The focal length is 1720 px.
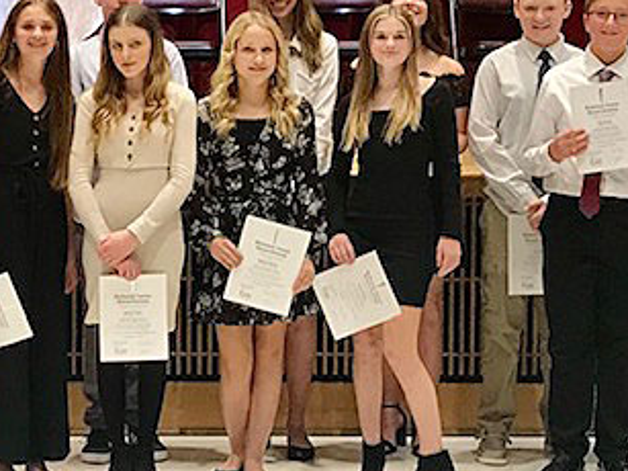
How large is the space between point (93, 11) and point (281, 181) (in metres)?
2.65

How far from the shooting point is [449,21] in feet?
28.4

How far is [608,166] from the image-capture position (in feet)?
16.5

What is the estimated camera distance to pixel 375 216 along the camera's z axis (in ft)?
16.3

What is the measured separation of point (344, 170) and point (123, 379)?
2.95 ft

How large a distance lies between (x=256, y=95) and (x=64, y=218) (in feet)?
2.23

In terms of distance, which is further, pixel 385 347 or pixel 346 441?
pixel 346 441

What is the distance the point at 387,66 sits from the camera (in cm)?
494

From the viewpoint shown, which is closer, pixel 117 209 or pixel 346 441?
pixel 117 209

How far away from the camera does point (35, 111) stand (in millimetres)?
4946

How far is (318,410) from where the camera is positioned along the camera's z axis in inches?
238

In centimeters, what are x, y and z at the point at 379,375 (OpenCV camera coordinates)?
(19, 41, 506)

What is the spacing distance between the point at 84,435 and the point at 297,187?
148 cm

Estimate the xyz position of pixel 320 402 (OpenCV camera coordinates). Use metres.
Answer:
(0.02, 0.58, 6.04)

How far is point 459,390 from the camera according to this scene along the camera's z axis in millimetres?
6053

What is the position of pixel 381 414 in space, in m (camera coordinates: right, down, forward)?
(0.21, 0.56, 5.39)

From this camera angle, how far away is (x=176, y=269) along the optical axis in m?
5.00

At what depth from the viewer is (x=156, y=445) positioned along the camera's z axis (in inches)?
217

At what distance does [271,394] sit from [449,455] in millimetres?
578

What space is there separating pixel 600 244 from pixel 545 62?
30.0 inches
